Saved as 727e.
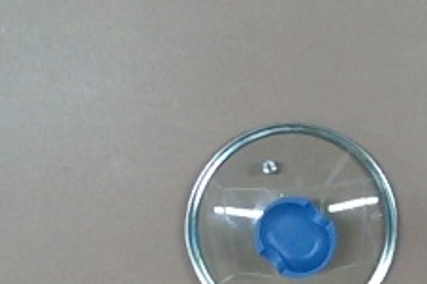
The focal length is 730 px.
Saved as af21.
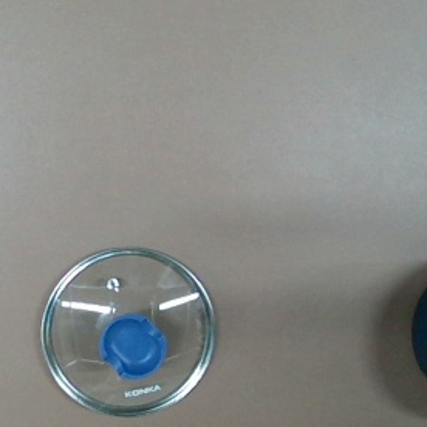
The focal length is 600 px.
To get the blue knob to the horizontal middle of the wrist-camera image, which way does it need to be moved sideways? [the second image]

right

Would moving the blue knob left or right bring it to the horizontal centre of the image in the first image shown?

left

